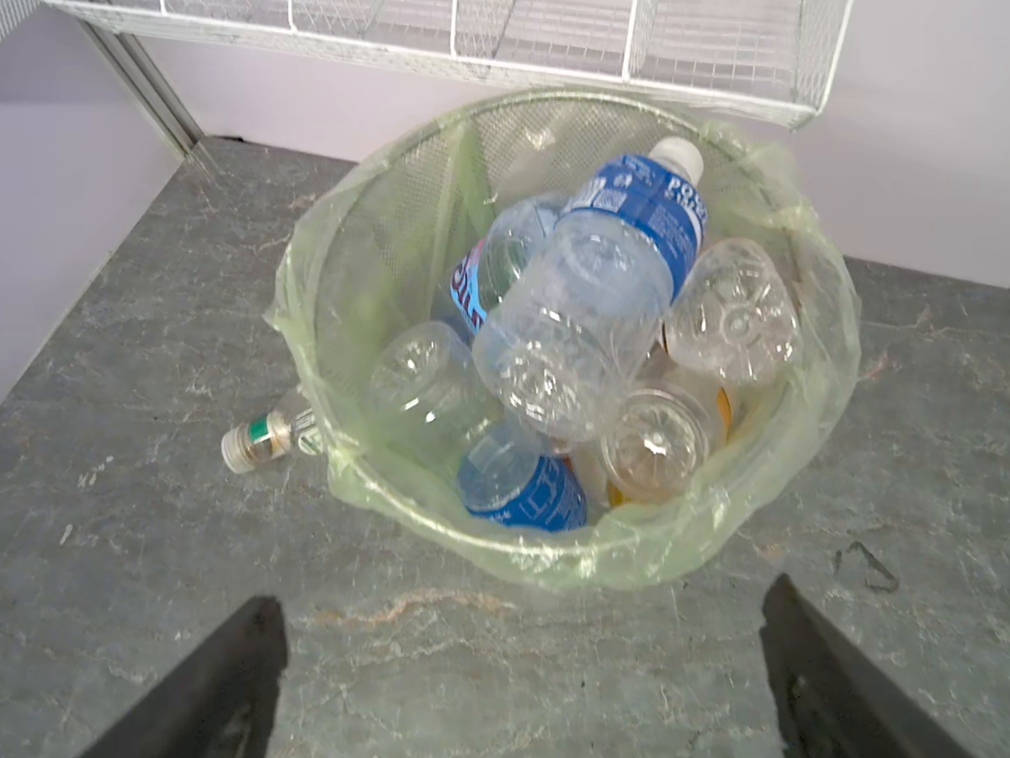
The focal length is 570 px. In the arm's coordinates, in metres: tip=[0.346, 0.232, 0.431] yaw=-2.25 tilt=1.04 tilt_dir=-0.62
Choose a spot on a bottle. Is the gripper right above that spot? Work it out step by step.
Bottle: pixel (561, 346)
Where the gripper would land: (570, 681)
Gap right in the picture ≈ 0.008 m
Gap up in the picture ≈ 0.093 m
Picture right, in the arm's axes = (cos(yaw), sin(yaw)) = (cos(-2.25), sin(-2.25)) = (-0.628, -0.778)
Picture up, in the arm's axes = (-sin(yaw), cos(yaw)) = (0.778, -0.628)
Move = gap right × picture right + gap up × picture up = 0.008 × (-0.628, -0.778) + 0.093 × (0.778, -0.628) = (0.067, -0.065) m
Goal = tip + move = (0.346, 0.232) + (0.067, -0.065) = (0.413, 0.167) m
Distance to move = √(0.067² + (-0.065)²) = 0.093 m
Lined up (within 0.02 m)? 0.093 ≥ 0.02, so no
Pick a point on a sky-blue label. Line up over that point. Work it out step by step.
Sky-blue label: pixel (635, 188)
Where the gripper would land: (570, 681)
Gap right in the picture ≈ 0.045 m
Gap up in the picture ≈ 0.171 m
Picture right, in the arm's axes = (cos(yaw), sin(yaw)) = (cos(-2.25), sin(-2.25)) = (-0.628, -0.778)
Picture up, in the arm's axes = (-sin(yaw), cos(yaw)) = (0.778, -0.628)
Move = gap right × picture right + gap up × picture up = 0.045 × (-0.628, -0.778) + 0.171 × (0.778, -0.628) = (0.105, -0.142) m
Goal = tip + move = (0.346, 0.232) + (0.105, -0.142) = (0.451, 0.090) m
Distance to move = √(0.105² + (-0.142)²) = 0.177 m
Lined up before the move (within 0.02 m)? 0.177 ≥ 0.02, so no
